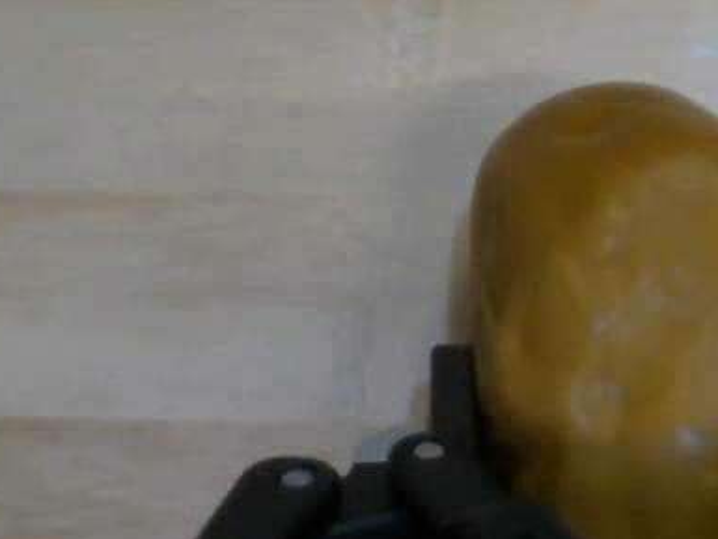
Euclidean distance the surface at (295, 140) to the surface at (560, 295): 10.9 cm
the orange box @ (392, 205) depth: not found
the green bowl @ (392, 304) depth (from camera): can't see any green bowl
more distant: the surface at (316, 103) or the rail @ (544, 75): rail not found
the potato @ (653, 301) depth estimate: 14.6 cm
